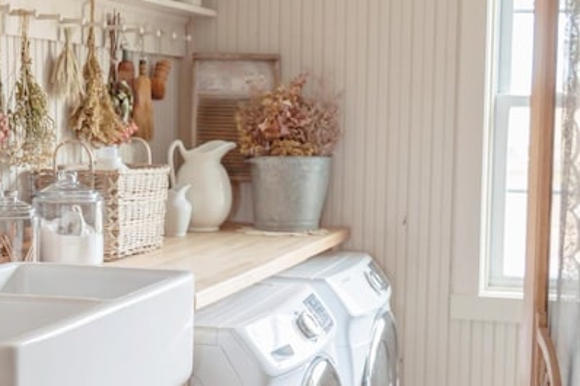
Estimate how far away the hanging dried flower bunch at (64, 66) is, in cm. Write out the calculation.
Edges: (70, 28), (63, 102)
Physical span ~ 20.7 cm
Apparent span = sqrt((70 - 63)**2 + (102 - 28)**2) = 74 px
Focal length ~ 1180 px
Distance from the camera = focal length * physical span / apparent span = 1180 * 20.7 / 74 = 330.1 cm
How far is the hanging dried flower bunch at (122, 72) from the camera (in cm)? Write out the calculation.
Edges: (117, 19), (122, 140)
Physical span ~ 37.1 cm
Apparent span = sqrt((122 - 117)**2 + (140 - 19)**2) = 121 px
Distance from the camera = focal length * physical span / apparent span = 1180 * 37.1 / 121 = 361.8 cm
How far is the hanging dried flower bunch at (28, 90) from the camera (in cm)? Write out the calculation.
Edges: (27, 17), (34, 168)
Physical span ~ 38.9 cm
Apparent span = sqrt((34 - 27)**2 + (168 - 17)**2) = 151 px
Distance from the camera = focal length * physical span / apparent span = 1180 * 38.9 / 151 = 304.0 cm
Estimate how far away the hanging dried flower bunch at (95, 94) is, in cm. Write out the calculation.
Edges: (88, 28), (125, 139)
Physical span ~ 33.7 cm
Apparent span = sqrt((125 - 88)**2 + (139 - 28)**2) = 117 px
Distance from the camera = focal length * physical span / apparent span = 1180 * 33.7 / 117 = 339.9 cm
